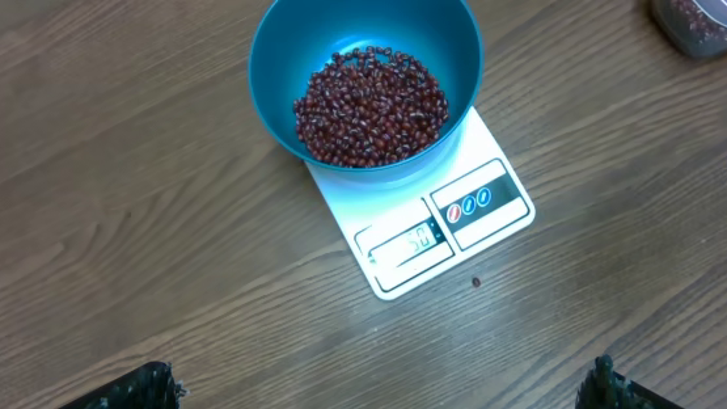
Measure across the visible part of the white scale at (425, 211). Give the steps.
Physical size ~ 15.2 cm
Edge pixels: (345, 235), (502, 152)
Apparent size = sqrt((502 - 345)**2 + (235 - 152)**2) = 178 px
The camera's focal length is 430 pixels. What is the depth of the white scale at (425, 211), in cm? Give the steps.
Depth = focal length * physical size / apparent size = 430 * 15.2 / 178 = 36.7 cm
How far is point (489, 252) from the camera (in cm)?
36.9
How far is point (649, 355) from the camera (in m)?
0.343
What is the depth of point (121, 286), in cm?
38.9
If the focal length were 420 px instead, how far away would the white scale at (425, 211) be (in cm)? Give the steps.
Depth = focal length * physical size / apparent size = 420 * 15.2 / 178 = 35.9 cm
